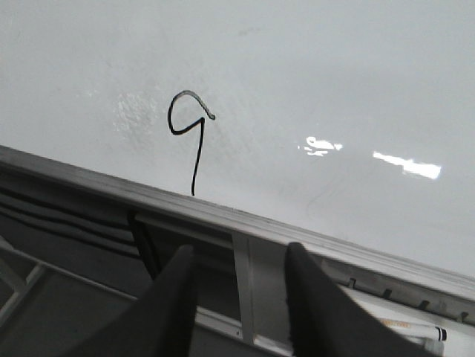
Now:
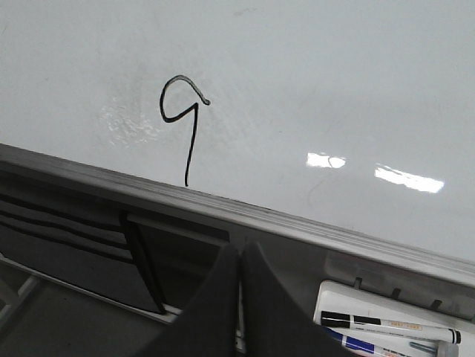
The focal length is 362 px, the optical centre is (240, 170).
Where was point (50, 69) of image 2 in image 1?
[63, 80]
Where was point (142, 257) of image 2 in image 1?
[148, 253]
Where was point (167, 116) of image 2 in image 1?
[175, 129]
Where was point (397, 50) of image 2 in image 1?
[392, 75]
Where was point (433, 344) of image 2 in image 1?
[420, 341]
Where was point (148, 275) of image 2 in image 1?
[154, 269]
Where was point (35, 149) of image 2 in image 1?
[49, 156]
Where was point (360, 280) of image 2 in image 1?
[354, 280]
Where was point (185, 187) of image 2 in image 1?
[192, 196]
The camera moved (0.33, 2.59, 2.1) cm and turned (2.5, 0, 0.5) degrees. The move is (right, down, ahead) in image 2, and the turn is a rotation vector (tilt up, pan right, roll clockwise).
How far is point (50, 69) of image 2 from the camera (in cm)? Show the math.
Same point in image 1: (63, 80)
Lens distortion: small
Without the rotation = (63, 80) rotated by (-2.5, 0, -0.5) degrees = (64, 98)
Shift in y = 98 − 69 = 29 px
Pixels from centre = 98 − 170 = -72 px
Depth = (focal length × move down − pixels from centre × move ahead) ÷ shift = (362 × 2.59 − (-72) × 2.1) ÷ 29 = (937.58 − (-151.2)) ÷ 29 = 1088.78 ÷ 29 = 37.5 cm
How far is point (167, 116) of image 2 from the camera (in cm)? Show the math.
Same point in image 1: (175, 129)
Lens distortion: small
Without the rotation = (175, 129) rotated by (-2.5, 0, -0.5) degrees = (175, 145)
Shift in y = 145 − 116 = 29 px
Pixels from centre = 145 − 170 = -25 px
Depth = (focal length × move down − pixels from centre × move ahead) ÷ shift = (362 × 2.59 − (-25) × 2.1) ÷ 29 = (937.58 − (-52.5)) ÷ 29 = 990.08 ÷ 29 = 34.1 cm
